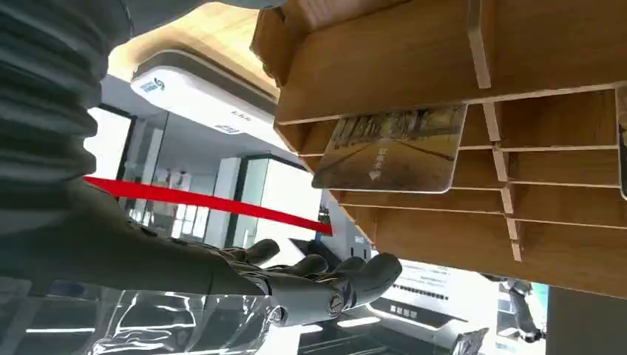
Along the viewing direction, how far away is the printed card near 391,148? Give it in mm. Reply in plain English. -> The camera is 109 mm from the printed card near 391,148.
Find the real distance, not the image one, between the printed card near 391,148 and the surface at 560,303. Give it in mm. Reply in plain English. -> It's about 265 mm.
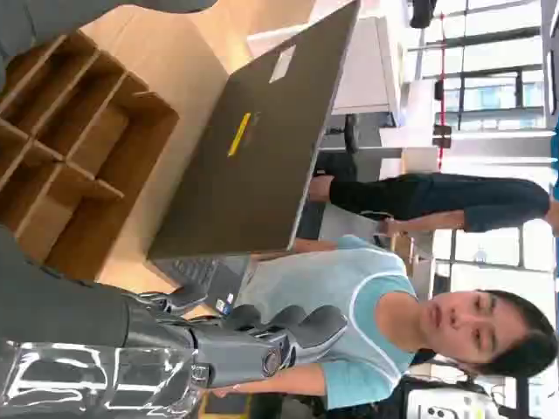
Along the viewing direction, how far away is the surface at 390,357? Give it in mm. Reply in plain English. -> The camera is 829 mm from the surface at 390,357.
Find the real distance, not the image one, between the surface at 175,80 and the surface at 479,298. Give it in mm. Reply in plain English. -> It's about 677 mm.
